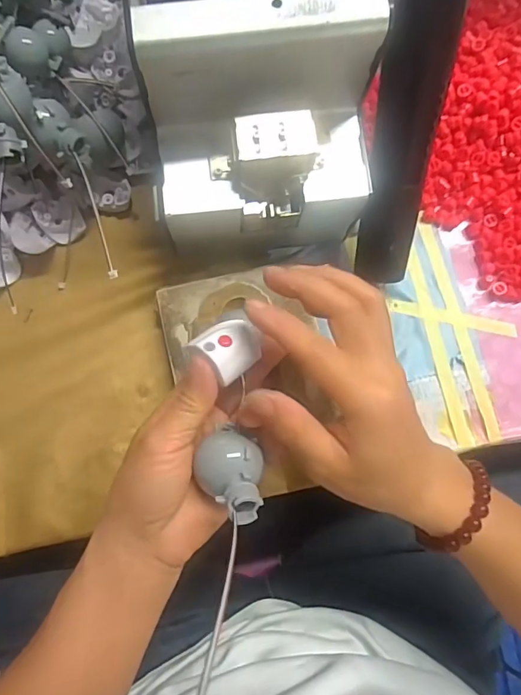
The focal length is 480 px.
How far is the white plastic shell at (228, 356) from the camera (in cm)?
25.1
